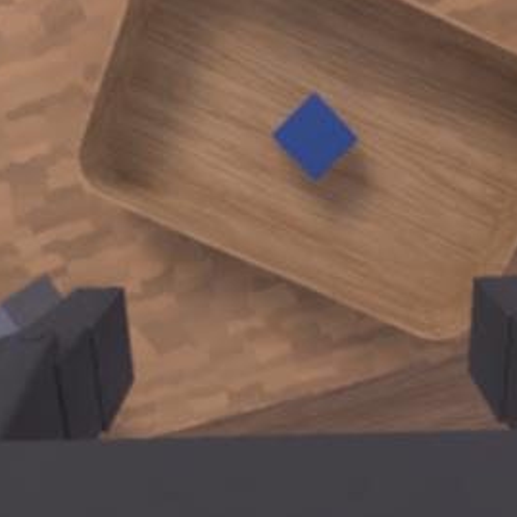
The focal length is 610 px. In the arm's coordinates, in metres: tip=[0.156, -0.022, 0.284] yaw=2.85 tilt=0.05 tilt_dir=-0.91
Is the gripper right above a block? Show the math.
Block: pixel (314, 137)
Where the gripper would land: (313, 173)
Error right in the image ~ 0.002 m
Error up in the image ~ 0.026 m
Image right, in the arm's axes = (cos(yaw), sin(yaw)) = (cos(2.85), sin(2.85)) = (-0.958, 0.287)
Image up, in the arm's axes = (-sin(yaw), cos(yaw)) = (-0.287, -0.958)
Move = error right * image right + error up * image up = 0.002 * (-0.958, 0.287) + 0.026 * (-0.287, -0.958) = (-0.009, -0.024) m
New position = tip + move = (0.156, -0.022) + (-0.009, -0.024) = (0.147, -0.046) m
Length of the move = sqrt((-0.009)**2 + (-0.024)**2) = 0.026 m
Lined up (within 0.02 m)? 0.026 >= 0.02, so no
